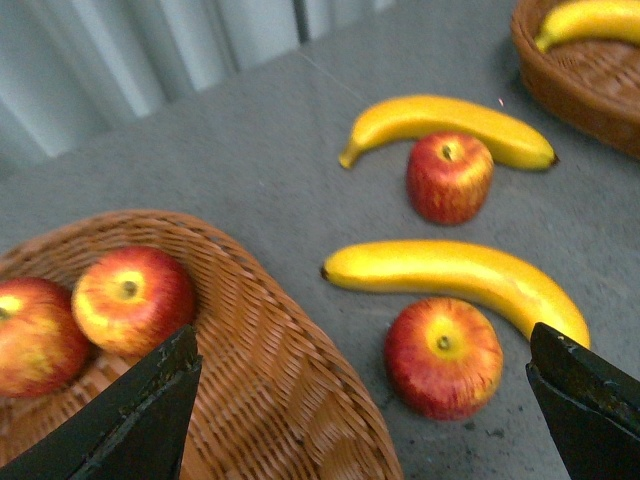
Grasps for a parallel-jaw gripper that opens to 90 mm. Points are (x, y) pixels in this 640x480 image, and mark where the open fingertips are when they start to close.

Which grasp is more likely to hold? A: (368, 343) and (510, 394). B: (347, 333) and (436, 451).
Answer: A

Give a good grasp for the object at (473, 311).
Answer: [[371, 333], [511, 399]]

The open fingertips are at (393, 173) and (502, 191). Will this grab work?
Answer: Yes

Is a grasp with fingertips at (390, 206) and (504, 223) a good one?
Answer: No

